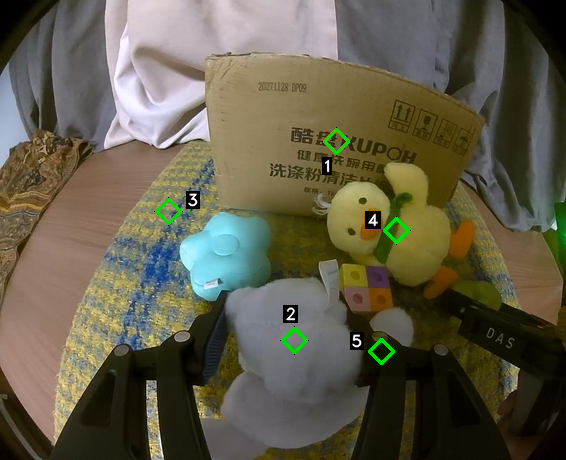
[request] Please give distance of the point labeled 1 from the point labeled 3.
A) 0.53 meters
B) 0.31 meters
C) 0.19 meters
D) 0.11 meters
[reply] C) 0.19 meters
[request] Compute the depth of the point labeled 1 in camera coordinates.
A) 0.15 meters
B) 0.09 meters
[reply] A) 0.15 meters
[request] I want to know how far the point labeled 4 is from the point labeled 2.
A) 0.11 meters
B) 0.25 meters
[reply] A) 0.11 meters
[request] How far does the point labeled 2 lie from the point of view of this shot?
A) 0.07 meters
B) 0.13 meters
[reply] A) 0.07 meters
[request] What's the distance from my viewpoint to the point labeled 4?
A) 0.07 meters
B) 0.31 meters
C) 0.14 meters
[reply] C) 0.14 meters
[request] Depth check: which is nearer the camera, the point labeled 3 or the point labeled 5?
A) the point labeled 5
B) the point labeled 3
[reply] A) the point labeled 5
